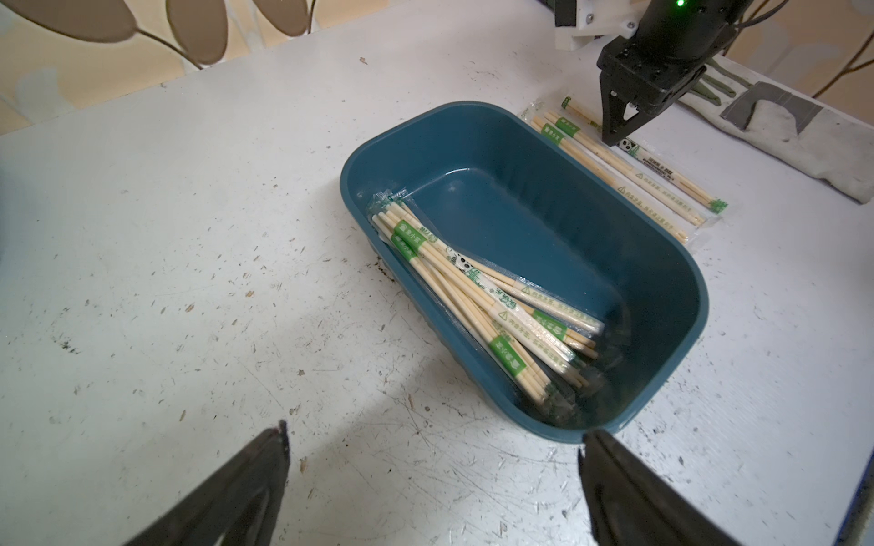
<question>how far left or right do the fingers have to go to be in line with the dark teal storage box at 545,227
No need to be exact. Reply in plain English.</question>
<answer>About 0.10m to the right.</answer>
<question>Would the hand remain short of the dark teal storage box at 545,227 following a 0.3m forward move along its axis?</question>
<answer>No</answer>
